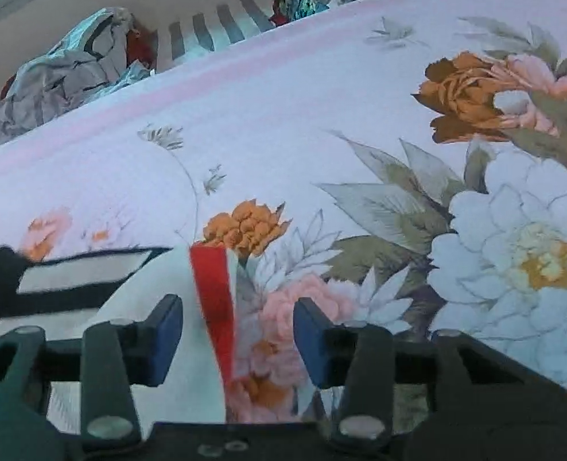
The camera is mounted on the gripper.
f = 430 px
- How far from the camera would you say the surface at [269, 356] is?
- Roughly 19.2 cm.
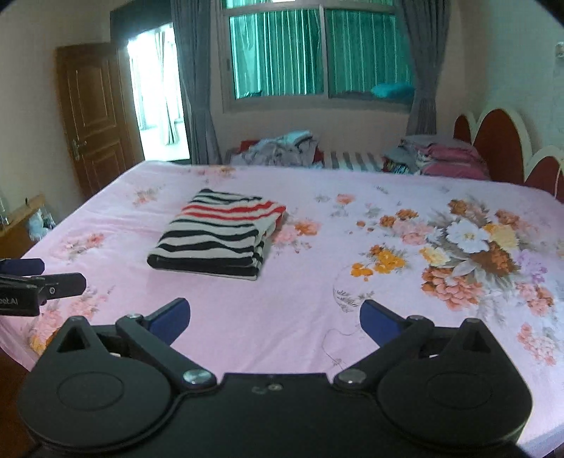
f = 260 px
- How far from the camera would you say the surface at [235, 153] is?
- Roughly 209.0 cm.
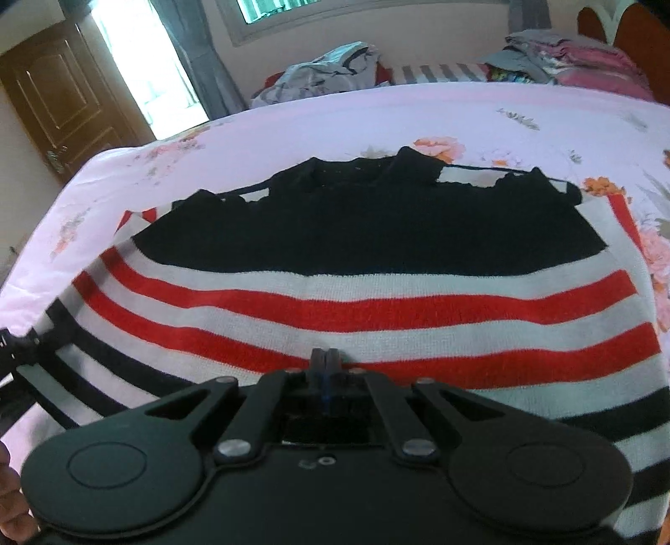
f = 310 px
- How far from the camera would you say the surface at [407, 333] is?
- Roughly 15.7 cm.
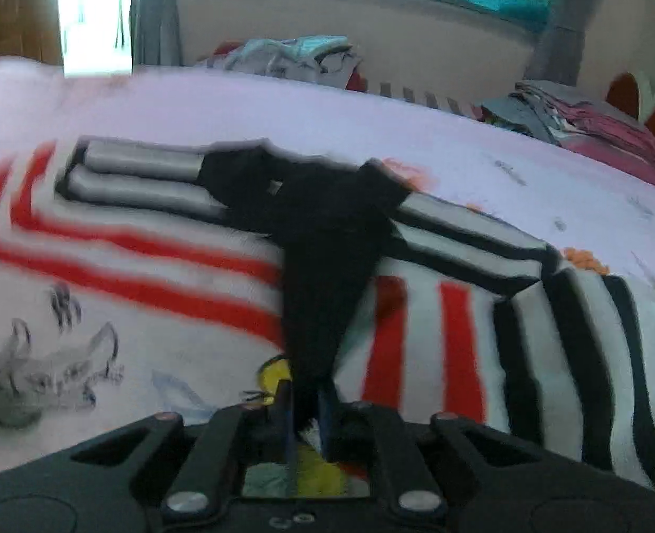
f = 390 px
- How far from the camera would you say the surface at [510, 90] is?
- Roughly 160.1 cm.
